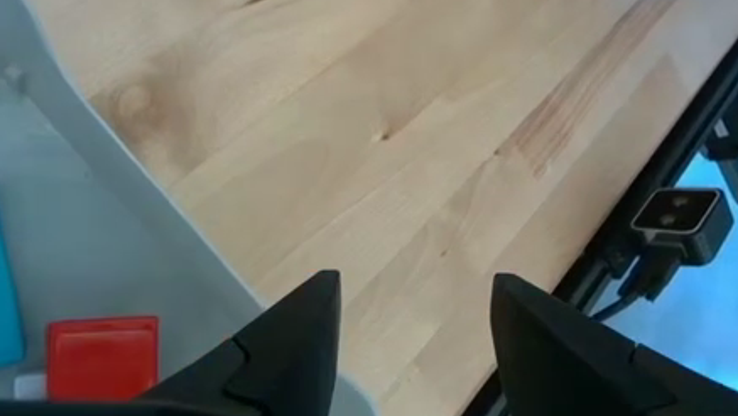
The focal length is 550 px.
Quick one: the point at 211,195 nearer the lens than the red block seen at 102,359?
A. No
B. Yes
A
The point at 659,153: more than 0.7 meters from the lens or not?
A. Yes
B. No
B
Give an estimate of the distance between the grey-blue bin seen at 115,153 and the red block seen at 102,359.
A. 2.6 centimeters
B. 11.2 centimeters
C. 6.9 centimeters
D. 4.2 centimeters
C
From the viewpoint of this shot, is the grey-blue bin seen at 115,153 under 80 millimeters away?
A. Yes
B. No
B
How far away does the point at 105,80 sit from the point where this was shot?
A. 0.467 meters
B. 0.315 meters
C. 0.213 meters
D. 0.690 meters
C
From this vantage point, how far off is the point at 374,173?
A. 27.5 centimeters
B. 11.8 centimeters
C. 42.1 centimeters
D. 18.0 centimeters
A
